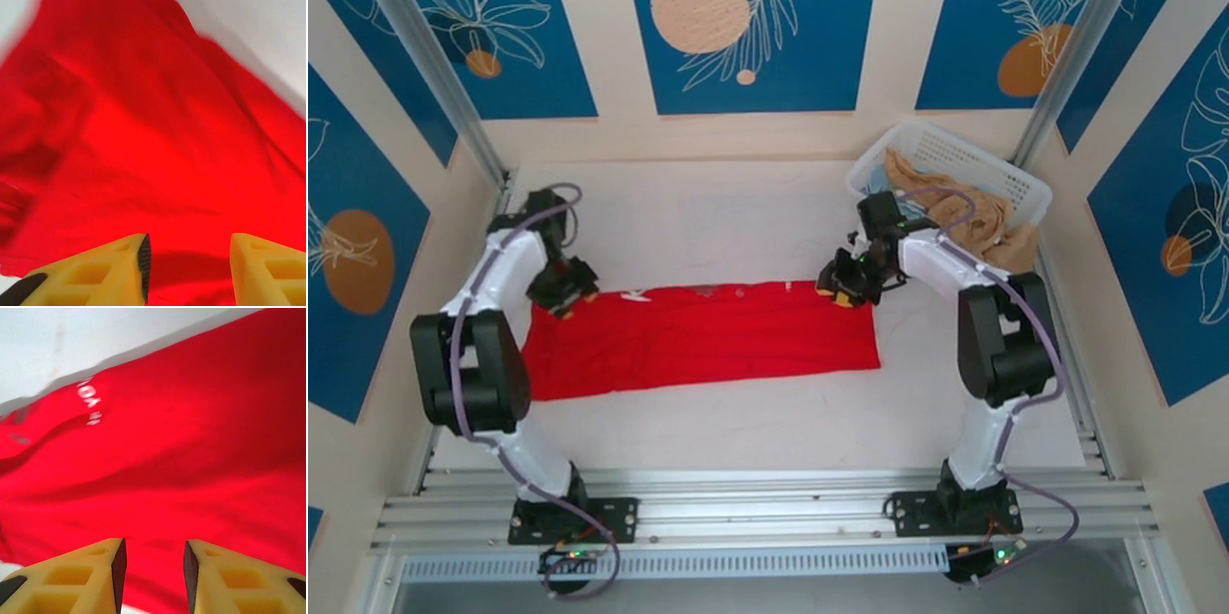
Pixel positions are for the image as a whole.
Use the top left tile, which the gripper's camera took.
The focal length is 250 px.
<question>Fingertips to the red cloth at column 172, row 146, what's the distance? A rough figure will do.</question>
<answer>Roughly 8 cm.</answer>
